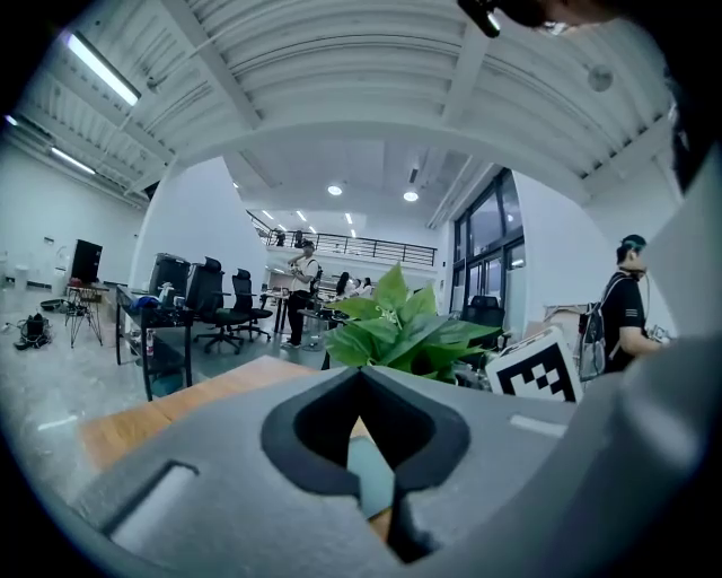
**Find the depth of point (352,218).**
~268.2 inches

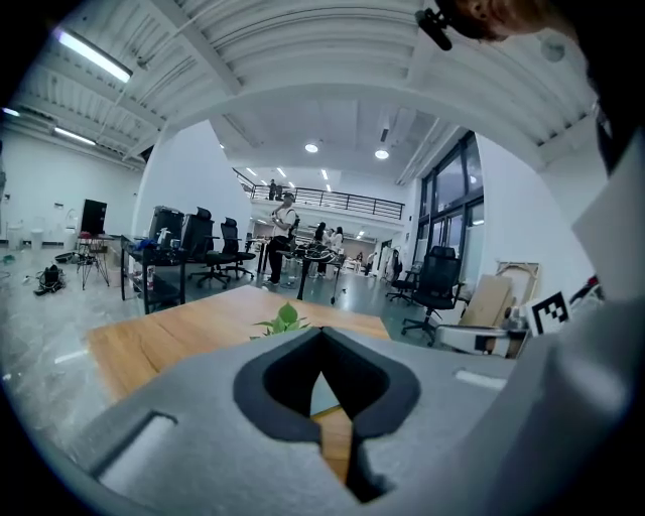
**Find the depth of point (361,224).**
~241.9 inches

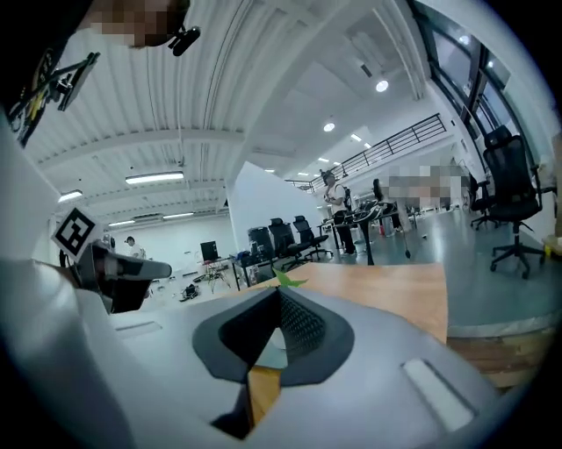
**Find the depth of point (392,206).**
~48.4 inches

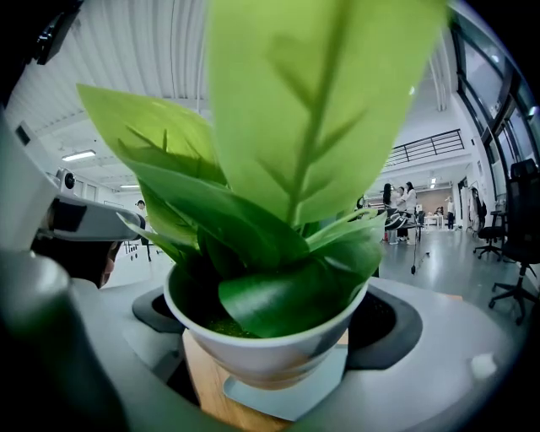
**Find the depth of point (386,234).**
~116.3 inches

